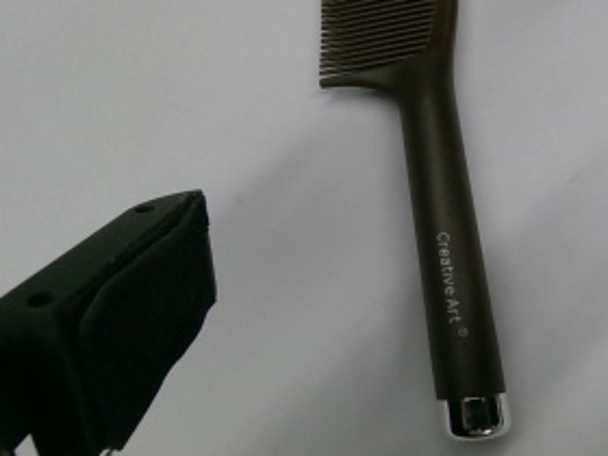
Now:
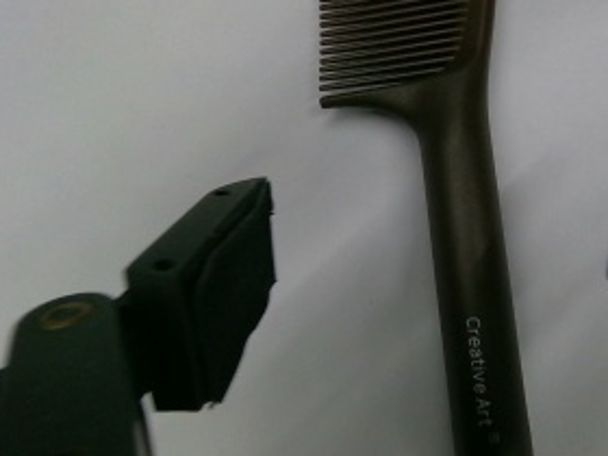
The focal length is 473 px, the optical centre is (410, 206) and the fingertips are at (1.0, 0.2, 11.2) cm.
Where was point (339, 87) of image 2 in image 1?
[334, 70]
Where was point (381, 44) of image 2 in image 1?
[367, 30]
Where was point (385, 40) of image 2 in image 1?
[371, 30]
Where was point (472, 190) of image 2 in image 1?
[444, 158]
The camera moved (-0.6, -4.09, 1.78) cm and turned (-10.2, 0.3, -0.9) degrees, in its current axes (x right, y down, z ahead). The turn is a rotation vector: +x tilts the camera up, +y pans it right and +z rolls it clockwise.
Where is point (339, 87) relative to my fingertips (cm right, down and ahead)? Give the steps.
Same point in image 1: (334, 70)
Lens distortion: small
Without the rotation = (334, 70) rotated by (10.2, -0.3, 0.9) degrees = (329, -29)
Parallax in y = -29 − 87 = -116 px
Pixels from centre = -29 − 206 = -235 px
Depth = (focal length × move down − pixels from centre × move ahead) ÷ parallax = (473 × (-4.09) − (-235) × 1.78) ÷ (-116) = (-1934.57 − (-418.3)) ÷ (-116) = -1516.27 ÷ (-116) = 13.1 cm
Right of the camera = (x − centre x) × depth ÷ focal length = (339 − 410) × 13.1 ÷ 473 = -2.0 cm
Down from the camera = (y − centre y) × depth ÷ focal length = (87 − 206) × 13.1 ÷ 473 = -3.3 cm
Offset = (right, down, depth) − fingertips = (-2.0, -3.3, 13.1) − (1.0, 0.2, 11.2) = (-3.0, -3.5, 1.9) cm
Between the fingers? no
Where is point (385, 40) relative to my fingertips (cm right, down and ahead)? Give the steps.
Same point in image 1: (371, 30)
Lens distortion: small
Without the rotation = (371, 30) rotated by (10.2, -0.3, 0.9) degrees = (369, -75)
Parallax in y = -75 − 40 = -115 px
Pixels from centre = -75 − 206 = -281 px
Depth = (focal length × move down − pixels from centre × move ahead) ÷ parallax = (473 × (-4.09) − (-281) × 1.78) ÷ (-115) = (-1934.57 − (-500.18)) ÷ (-115) = -1434.39 ÷ (-115) = 12.5 cm
Right of the camera = (x − centre x) × depth ÷ focal length = (385 − 410) × 12.5 ÷ 473 = -0.7 cm
Down from the camera = (y − centre y) × depth ÷ focal length = (40 − 206) × 12.5 ÷ 473 = -4.4 cm
Offset = (right, down, depth) − fingertips = (-0.7, -4.4, 12.5) − (1.0, 0.2, 11.2) = (-1.7, -4.6, 1.3) cm
Between the fingers? no
